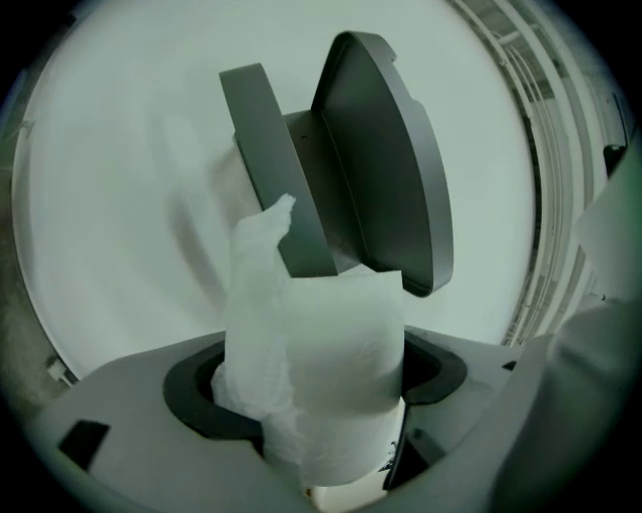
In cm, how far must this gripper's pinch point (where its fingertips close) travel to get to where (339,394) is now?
5.7

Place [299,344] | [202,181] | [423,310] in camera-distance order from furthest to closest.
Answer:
[423,310] > [202,181] > [299,344]

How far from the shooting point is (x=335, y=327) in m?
0.060

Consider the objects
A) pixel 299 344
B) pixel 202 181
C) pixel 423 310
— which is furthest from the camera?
pixel 423 310

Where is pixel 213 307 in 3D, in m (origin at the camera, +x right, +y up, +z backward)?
(-0.115, -0.055, -0.137)

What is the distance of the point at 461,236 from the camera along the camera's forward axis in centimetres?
18.6

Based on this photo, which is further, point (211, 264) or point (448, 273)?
point (211, 264)

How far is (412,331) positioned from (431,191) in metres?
0.073

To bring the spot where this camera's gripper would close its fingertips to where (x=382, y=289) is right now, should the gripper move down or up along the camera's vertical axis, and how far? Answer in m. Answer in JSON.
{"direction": "up", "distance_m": 0.038}

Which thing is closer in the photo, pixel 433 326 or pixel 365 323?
pixel 365 323

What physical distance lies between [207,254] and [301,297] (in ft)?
0.390

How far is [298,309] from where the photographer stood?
63 mm

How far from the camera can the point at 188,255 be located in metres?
0.120

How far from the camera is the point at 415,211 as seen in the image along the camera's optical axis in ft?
0.226

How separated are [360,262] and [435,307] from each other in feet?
0.586

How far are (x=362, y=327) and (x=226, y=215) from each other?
136mm

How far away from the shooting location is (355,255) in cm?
14.6

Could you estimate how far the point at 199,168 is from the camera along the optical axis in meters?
0.101

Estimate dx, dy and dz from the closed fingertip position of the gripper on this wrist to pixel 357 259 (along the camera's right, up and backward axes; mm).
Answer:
(28, 50, -37)

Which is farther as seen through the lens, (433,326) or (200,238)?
(433,326)

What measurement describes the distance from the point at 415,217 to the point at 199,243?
17.3 cm

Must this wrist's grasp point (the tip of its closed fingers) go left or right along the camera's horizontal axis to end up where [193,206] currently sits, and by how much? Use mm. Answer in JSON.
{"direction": "left", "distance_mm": 126}

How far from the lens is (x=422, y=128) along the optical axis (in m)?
0.049

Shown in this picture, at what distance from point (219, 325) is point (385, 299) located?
0.572ft

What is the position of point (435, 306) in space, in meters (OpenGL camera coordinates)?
(0.188, -0.083, -0.207)

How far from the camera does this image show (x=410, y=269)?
90 millimetres

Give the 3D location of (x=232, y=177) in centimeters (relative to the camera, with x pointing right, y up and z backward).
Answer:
(-7.5, 6.6, -10.9)
